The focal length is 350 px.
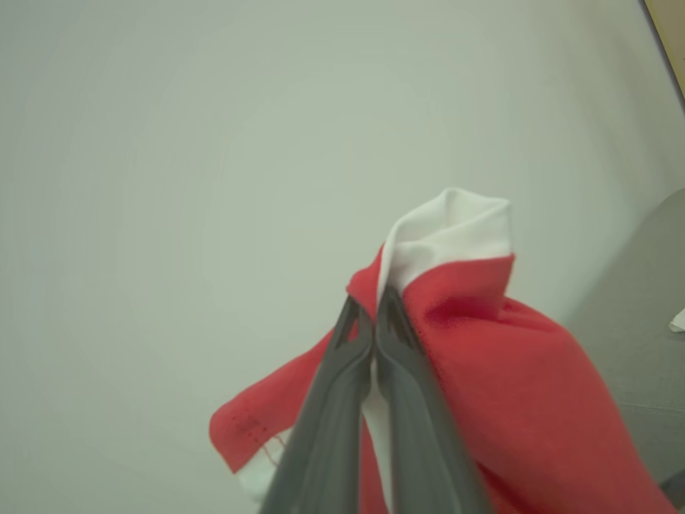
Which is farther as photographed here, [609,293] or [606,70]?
[606,70]

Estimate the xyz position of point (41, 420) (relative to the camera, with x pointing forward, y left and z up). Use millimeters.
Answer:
(407, 334, -181)

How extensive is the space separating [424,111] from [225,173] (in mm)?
386

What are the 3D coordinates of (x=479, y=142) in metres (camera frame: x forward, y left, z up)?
(0.688, -0.285, 0.238)

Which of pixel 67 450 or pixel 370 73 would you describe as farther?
pixel 370 73

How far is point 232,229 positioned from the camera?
498 mm

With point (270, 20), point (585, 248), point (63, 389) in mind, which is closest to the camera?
point (63, 389)

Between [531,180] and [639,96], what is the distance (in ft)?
2.485

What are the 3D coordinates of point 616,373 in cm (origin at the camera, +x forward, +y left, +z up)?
(48.4, -41.7, -17.8)

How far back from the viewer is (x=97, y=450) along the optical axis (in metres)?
0.427

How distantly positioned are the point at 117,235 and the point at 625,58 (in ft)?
5.115

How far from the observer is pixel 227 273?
49.4 centimetres

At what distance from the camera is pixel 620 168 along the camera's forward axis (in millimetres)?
959

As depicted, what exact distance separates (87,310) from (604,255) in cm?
110.8

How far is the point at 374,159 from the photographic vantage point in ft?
1.956

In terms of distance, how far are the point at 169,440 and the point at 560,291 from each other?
32.54 inches

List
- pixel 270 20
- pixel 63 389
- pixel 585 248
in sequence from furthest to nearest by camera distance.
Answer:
pixel 585 248
pixel 270 20
pixel 63 389

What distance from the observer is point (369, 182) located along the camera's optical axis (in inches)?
23.28

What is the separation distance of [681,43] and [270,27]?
183.0cm

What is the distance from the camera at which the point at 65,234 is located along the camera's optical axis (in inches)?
16.31

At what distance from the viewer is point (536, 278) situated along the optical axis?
765 millimetres

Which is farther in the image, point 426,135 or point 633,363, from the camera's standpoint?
point 426,135

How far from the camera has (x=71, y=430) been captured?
1.377 ft
